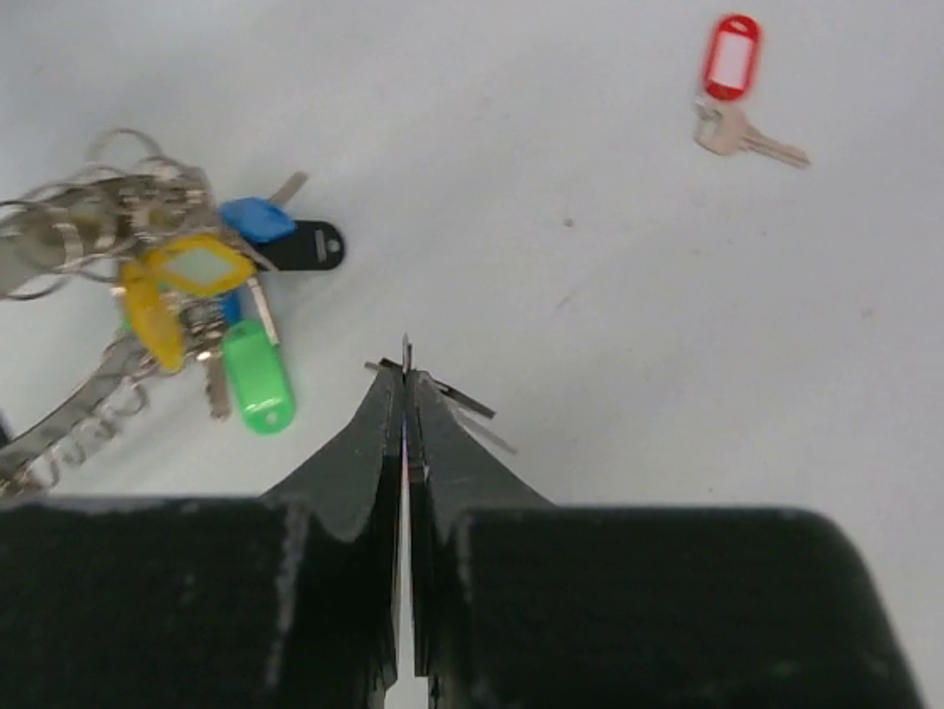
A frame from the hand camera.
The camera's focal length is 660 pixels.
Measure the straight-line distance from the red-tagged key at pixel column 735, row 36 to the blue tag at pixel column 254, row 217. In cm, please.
24.5
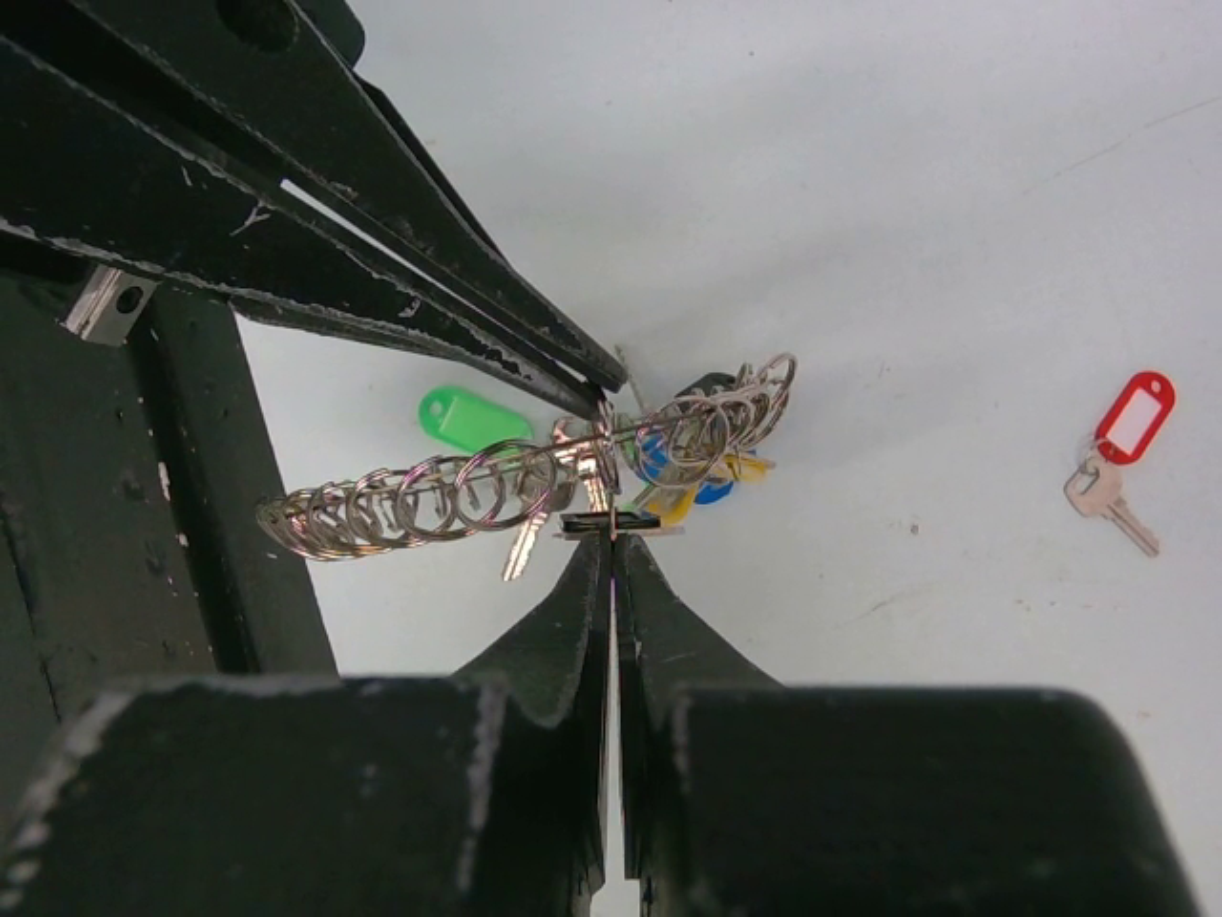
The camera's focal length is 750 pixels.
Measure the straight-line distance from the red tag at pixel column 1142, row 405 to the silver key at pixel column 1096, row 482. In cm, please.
4.2
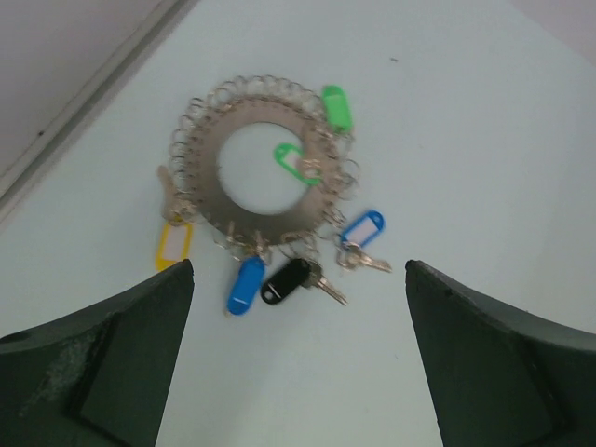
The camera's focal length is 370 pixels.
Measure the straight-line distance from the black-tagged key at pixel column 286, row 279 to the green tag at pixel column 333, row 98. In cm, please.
17.8
